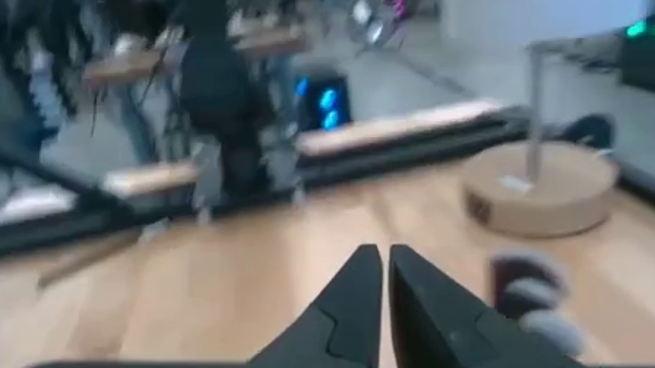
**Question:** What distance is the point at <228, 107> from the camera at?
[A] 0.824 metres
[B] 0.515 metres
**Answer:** [B]

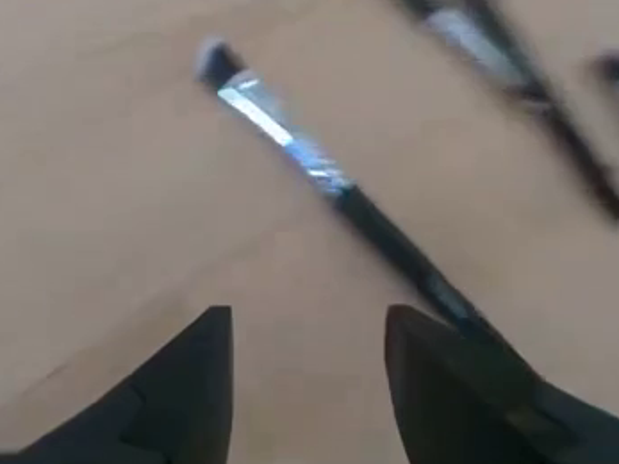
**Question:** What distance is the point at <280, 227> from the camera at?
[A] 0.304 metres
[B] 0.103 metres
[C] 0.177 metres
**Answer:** [C]

